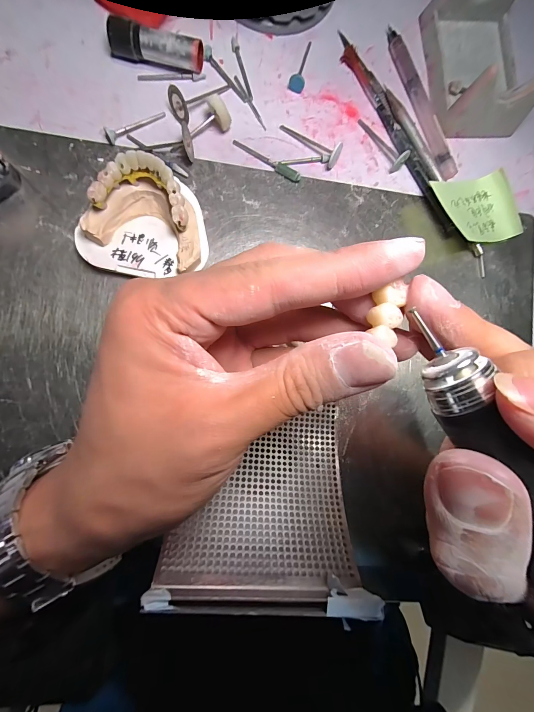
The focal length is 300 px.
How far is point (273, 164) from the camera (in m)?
0.209
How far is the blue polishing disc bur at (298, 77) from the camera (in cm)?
21.9
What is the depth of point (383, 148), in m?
0.214
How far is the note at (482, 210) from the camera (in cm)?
21.9
